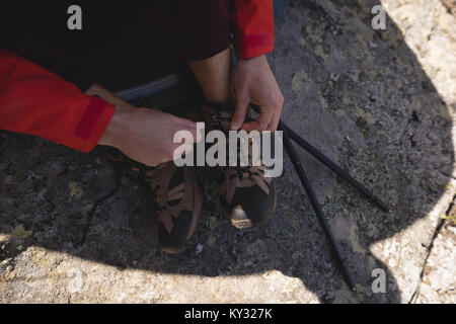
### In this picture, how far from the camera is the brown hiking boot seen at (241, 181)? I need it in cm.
67.1 centimeters from the camera.

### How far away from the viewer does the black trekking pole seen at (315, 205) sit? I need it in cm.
Roughly 72.8 centimeters.

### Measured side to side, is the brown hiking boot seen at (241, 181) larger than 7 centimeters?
yep

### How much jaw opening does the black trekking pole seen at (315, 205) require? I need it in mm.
About 15 millimeters.

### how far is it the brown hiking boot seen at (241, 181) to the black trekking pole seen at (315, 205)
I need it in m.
I'd say 0.187 meters.

